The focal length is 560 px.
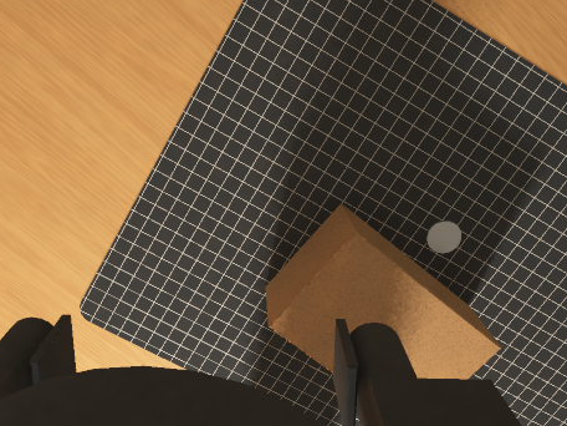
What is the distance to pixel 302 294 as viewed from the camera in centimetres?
29.8

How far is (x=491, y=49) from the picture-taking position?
31.1 cm

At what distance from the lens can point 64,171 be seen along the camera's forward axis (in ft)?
1.043

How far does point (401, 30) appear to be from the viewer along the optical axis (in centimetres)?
30.4

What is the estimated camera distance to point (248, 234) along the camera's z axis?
337 mm

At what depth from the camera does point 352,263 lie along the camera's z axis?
11.58 inches

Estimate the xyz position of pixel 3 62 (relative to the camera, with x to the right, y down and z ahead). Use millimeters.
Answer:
(-156, -83, 296)

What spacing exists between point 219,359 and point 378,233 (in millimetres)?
131

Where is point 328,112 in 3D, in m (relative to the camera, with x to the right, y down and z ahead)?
(0.026, -0.057, 0.316)

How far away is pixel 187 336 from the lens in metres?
0.358

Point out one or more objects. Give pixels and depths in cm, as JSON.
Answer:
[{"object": "coin", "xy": [443, 237], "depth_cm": 34.3}, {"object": "box", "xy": [373, 292], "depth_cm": 30.0}]

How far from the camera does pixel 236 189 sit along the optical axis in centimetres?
32.8

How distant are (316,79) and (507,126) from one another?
113 millimetres
